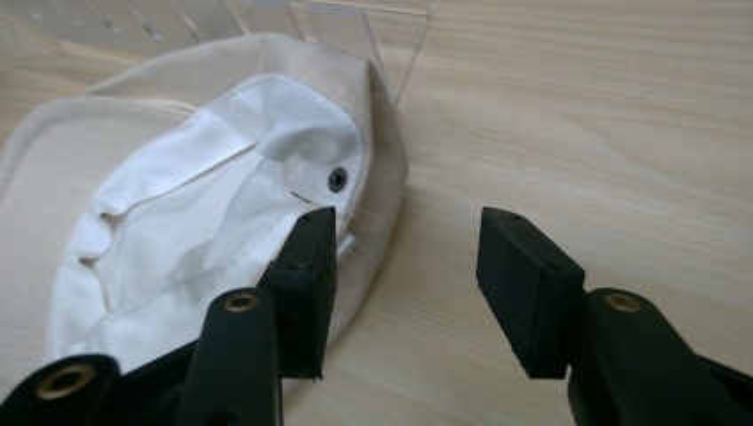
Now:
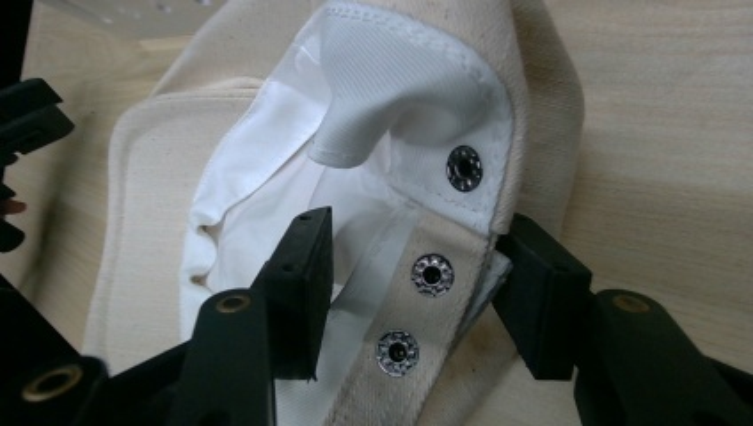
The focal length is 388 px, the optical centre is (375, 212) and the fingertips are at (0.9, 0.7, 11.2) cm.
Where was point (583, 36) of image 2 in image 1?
[417, 134]
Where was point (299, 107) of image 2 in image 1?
[223, 135]
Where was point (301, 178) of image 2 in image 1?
[211, 188]
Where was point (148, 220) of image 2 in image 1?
[36, 203]
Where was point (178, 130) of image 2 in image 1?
[103, 128]
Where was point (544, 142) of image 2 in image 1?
[385, 184]
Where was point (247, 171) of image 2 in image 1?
[162, 175]
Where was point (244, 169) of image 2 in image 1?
[159, 173]
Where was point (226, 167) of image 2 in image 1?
[142, 169]
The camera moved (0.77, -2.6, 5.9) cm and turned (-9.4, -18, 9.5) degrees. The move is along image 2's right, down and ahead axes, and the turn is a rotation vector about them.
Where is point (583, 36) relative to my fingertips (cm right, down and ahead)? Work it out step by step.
In image 1: (417, 134)
Lens distortion: small
Corrected for the turn = (417, 134) rotated by (9.4, 18, -9.5) degrees = (533, 37)
Shift in x = 533 - 583 = -50 px
Pixels from centre = 533 - 375 = 158 px
Depth = (focal length * move right - pixels from centre * move ahead) / shift = (388 * 0.77 - 158 * 5.9) / (-50) = (298.76 - 932.2) / (-50) = -633.44 / (-50) = 12.7 cm
Right of the camera = (x - centre x) * depth / focal length = (583 - 375) * 12.7 / 388 = 6.8 cm
Down from the camera = (y - centre y) * depth / focal length = (36 - 212) * 12.7 / 388 = -5.8 cm
Offset = (right, down, depth) - fingertips = (6.8, -5.8, 12.7) - (0.9, 0.7, 11.2) = (5.9, -6.5, 1.5) cm
Between the fingers? no
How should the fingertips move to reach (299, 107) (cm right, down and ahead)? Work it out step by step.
In image 1: (223, 135)
Lens distortion: small
Corrected for the turn = (223, 135) rotated by (9.4, 18, -9.5) degrees = (333, 90)
Shift in x = 333 - 299 = 34 px
Pixels from centre = 333 - 375 = -42 px
Depth = (focal length * move right - pixels from centre * move ahead) / shift = (388 * 0.77 - (-42) * 5.9) / 34 = (298.76 - (-247.8)) / 34 = 546.56 / 34 = 16.1 cm
Right of the camera = (x - centre x) * depth / focal length = (299 - 375) * 16.1 / 388 = -3.2 cm
Down from the camera = (y - centre y) * depth / focal length = (107 - 212) * 16.1 / 388 = -4.4 cm
Offset = (right, down, depth) - fingertips = (-3.2, -4.4, 16.1) - (0.9, 0.7, 11.2) = (-4.1, -5.1, 4.9) cm
Between the fingers? no
